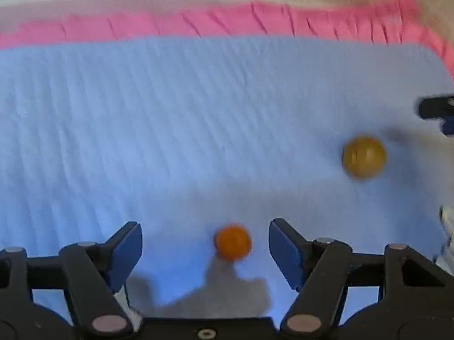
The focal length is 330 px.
From the viewpoint of someone standing in front of the camera but facing toward the lens, on which side, right or left, does the small orange located at (233, 241) sit relative to the round yellow-brown fruit located at (363, 157)?

right

If the round yellow-brown fruit located at (363, 157) were pushed sideways toward the image's nearest edge, would it go right or left?

right

